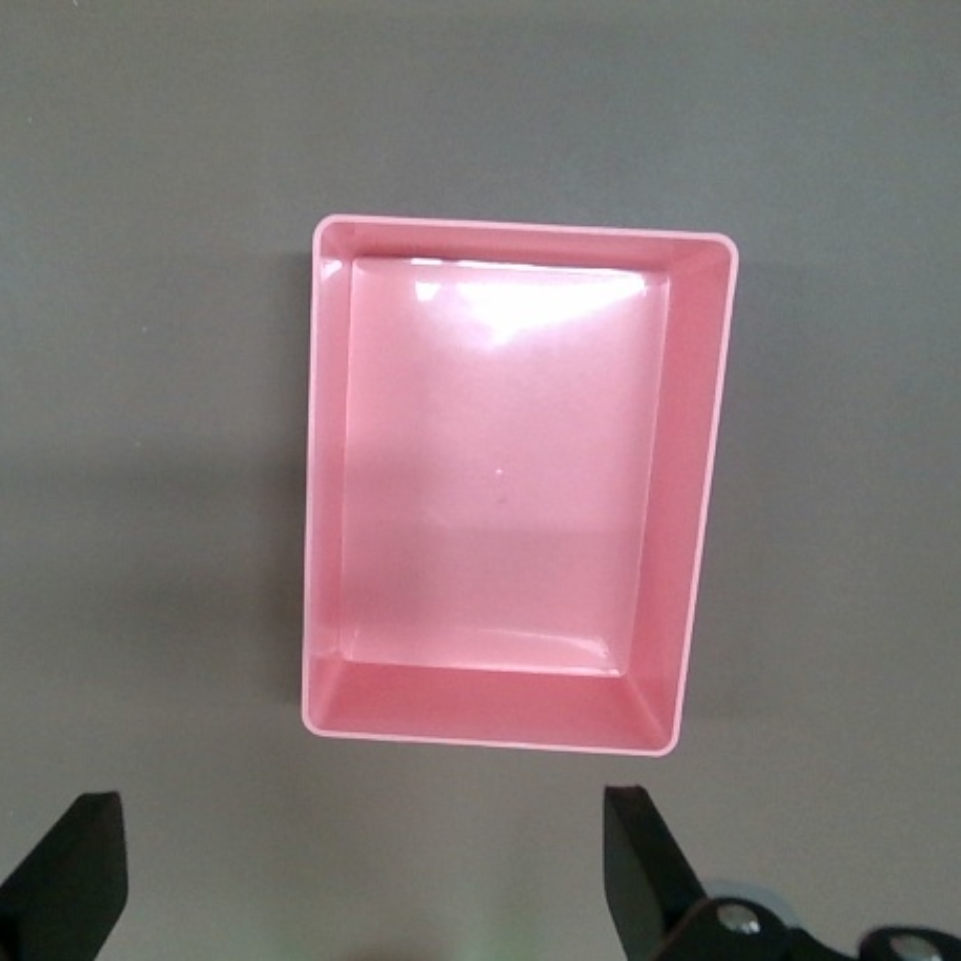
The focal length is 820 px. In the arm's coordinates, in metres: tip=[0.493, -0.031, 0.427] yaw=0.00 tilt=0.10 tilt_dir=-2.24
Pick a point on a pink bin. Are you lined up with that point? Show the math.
Pink bin: pixel (519, 376)
Spot straight below the gripper: (432, 475)
Gap right in the picture ≈ 0.062 m
Gap up in the picture ≈ 0.070 m
Picture right, in the arm's axes = (cos(yaw), sin(yaw)) = (cos(0.00), sin(0.00)) = (1.000, 0.000)
Picture up, in the arm's axes = (-sin(yaw), cos(yaw)) = (0.000, 1.000)
Move = gap right × picture right + gap up × picture up = 0.062 × (1.000, 0.000) + 0.070 × (0.000, 1.000) = (0.062, 0.070) m
New position = tip + move = (0.493, -0.031) + (0.062, 0.070) = (0.555, 0.039) m
Distance to move = √(0.062² + 0.070²) = 0.094 m
Lined up (within 0.02 m)? 0.094 ≥ 0.02, so no
